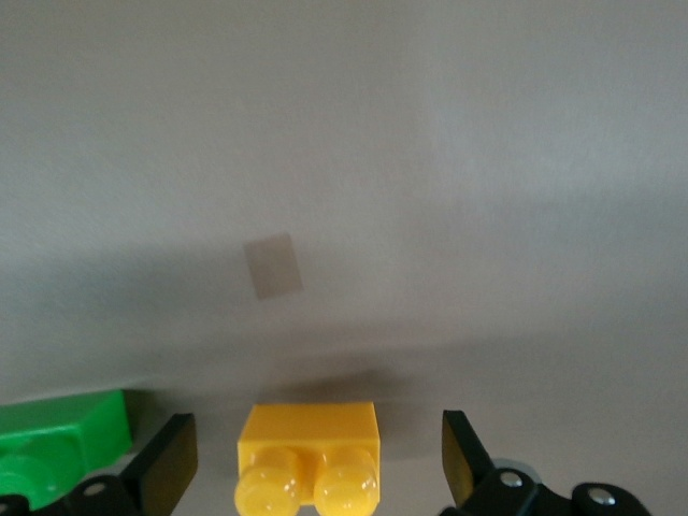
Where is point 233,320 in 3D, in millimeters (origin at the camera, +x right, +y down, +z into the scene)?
(-57, 29, 209)

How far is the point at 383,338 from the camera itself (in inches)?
8.38

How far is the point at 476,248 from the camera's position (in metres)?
0.211

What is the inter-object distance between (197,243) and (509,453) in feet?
0.644

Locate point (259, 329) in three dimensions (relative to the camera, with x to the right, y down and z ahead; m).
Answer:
(-0.044, 0.034, 0.210)

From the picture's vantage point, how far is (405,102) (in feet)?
0.663

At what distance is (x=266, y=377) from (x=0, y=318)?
133 millimetres

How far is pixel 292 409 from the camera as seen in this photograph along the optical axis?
20.9cm

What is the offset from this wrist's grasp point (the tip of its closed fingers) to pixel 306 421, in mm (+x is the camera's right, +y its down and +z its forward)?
(-9, 13, 33)

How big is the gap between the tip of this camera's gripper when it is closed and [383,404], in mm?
61

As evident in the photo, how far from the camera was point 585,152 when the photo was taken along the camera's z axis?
20.8 cm

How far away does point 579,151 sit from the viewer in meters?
0.208

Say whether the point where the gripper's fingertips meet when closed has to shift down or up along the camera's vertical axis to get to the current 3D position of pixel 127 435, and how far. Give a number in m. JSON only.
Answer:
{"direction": "down", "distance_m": 0.025}

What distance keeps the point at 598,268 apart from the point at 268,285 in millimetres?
170

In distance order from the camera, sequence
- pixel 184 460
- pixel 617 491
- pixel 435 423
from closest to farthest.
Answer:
pixel 617 491 < pixel 184 460 < pixel 435 423

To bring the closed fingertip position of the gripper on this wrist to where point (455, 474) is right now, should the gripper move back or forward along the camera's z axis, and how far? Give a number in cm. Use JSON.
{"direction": "back", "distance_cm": 3.3}

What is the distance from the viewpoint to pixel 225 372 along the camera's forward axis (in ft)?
0.692

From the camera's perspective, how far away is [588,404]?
0.727 feet

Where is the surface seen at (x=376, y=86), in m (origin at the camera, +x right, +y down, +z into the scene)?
(0.014, -0.085, 0.201)

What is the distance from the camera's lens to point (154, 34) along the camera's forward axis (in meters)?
0.193

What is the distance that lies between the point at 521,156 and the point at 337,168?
0.093 m

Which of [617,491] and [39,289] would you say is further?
[39,289]

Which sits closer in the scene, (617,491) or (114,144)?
(617,491)

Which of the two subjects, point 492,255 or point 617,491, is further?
point 492,255

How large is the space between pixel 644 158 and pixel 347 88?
0.507 feet

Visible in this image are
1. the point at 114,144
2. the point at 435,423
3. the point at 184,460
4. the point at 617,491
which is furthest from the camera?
the point at 435,423

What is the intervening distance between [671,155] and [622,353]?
10.5 centimetres
